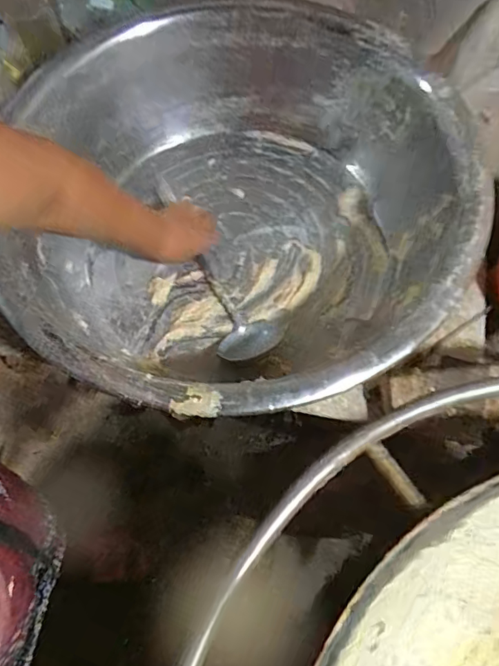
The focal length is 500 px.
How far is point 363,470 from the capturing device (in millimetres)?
1044

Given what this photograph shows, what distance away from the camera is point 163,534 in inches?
50.11

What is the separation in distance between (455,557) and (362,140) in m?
0.61

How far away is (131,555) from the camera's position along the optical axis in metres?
1.25

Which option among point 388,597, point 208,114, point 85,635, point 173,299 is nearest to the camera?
point 388,597

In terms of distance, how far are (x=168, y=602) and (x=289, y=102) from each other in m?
1.13

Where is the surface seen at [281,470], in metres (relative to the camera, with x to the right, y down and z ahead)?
(0.080, 0.349, 1.276)

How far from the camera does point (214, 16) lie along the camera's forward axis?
0.76 m

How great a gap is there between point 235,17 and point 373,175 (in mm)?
312

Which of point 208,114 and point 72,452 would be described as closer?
point 208,114

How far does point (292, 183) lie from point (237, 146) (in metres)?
0.12

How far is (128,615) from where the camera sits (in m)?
1.21

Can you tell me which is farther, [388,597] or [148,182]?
[148,182]

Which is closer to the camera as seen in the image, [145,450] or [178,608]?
[178,608]

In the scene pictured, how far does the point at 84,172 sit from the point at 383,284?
1.422 ft

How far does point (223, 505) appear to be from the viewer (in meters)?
1.29

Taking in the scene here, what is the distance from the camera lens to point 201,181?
2.744 ft

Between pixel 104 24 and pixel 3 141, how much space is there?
1.839ft

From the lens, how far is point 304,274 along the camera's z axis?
75.4cm

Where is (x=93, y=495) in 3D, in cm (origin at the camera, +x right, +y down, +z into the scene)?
(-40.8, 42.5, 130.0)

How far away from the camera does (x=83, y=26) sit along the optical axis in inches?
32.79

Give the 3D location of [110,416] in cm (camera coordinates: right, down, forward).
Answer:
(-38.1, 23.0, 136.5)

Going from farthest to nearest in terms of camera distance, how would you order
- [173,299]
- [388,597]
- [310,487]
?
1. [173,299]
2. [310,487]
3. [388,597]
